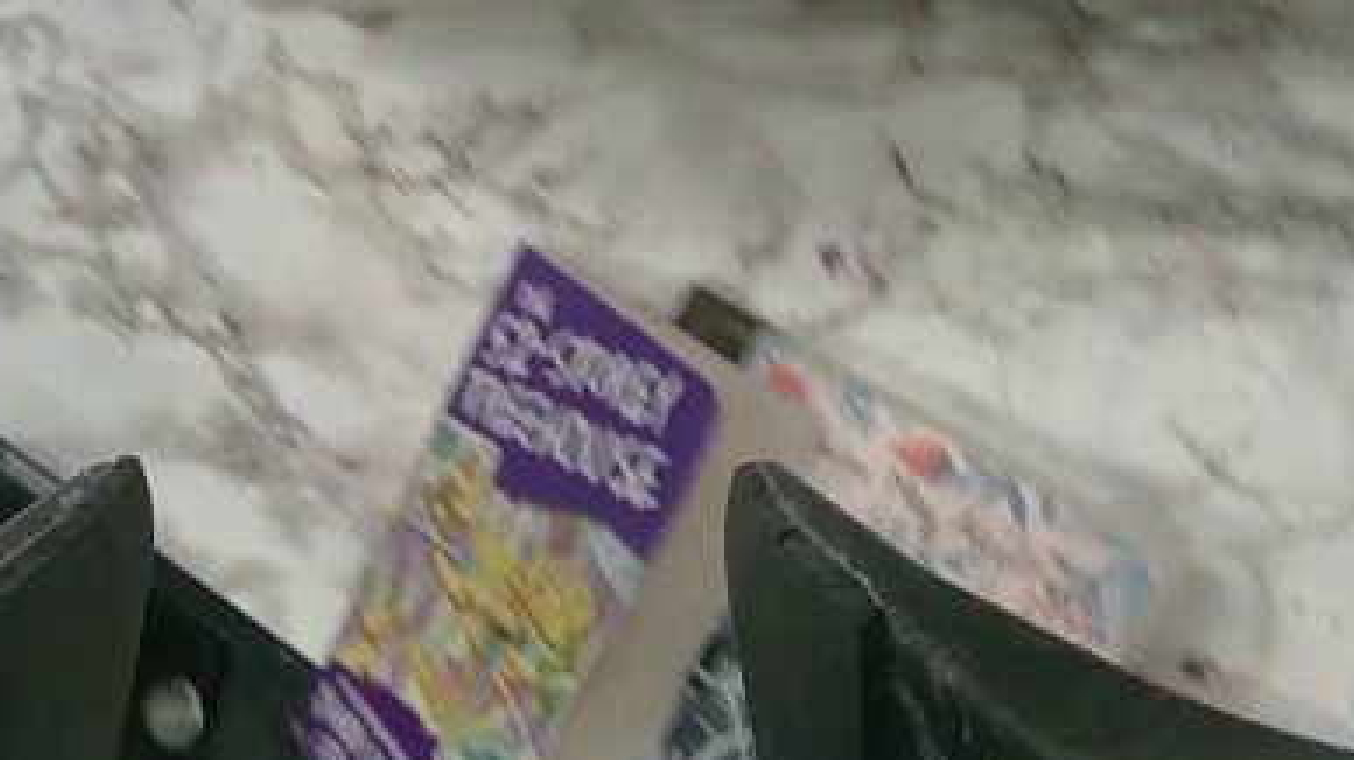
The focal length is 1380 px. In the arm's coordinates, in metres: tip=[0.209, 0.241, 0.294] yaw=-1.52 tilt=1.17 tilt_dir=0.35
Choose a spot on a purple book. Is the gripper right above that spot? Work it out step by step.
Purple book: at (558, 467)
Going straight down, the gripper lands at: (1020, 553)
Gap right in the picture ≈ -0.132 m
Gap up in the picture ≈ 0.030 m
Picture right, in the arm's axes = (cos(yaw), sin(yaw)) = (cos(-1.52), sin(-1.52)) = (0.051, -0.999)
Picture up, in the arm's axes = (-sin(yaw), cos(yaw)) = (0.999, 0.051)
Move = gap right × picture right + gap up × picture up = -0.132 × (0.051, -0.999) + 0.030 × (0.999, 0.051) = (0.023, 0.133) m
New position = tip + move = (0.209, 0.241) + (0.023, 0.133) = (0.232, 0.374) m
Distance to move = √(0.023² + 0.133²) = 0.135 m
Lined up (within 0.02 m)? 0.135 ≥ 0.02, so no
